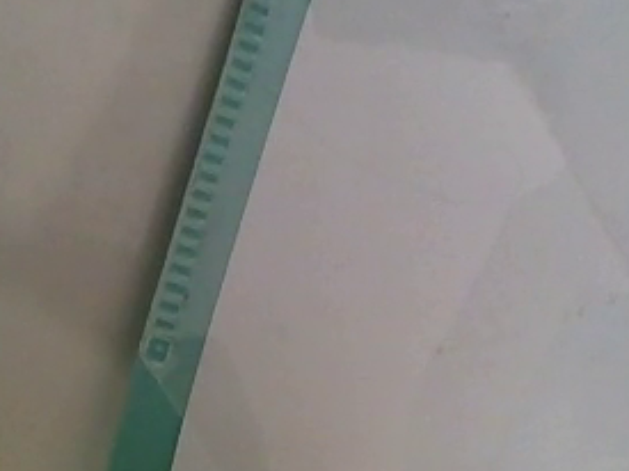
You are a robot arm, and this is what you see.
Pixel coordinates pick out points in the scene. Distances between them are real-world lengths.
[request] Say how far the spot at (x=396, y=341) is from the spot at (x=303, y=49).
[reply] Looks like 3.8 centimetres.
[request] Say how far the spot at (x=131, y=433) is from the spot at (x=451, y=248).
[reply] Looks like 4.7 centimetres.
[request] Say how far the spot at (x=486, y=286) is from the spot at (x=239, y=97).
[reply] Looks like 4.4 centimetres.
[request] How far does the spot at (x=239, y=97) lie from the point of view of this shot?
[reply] It's roughly 9.8 centimetres from the lens.
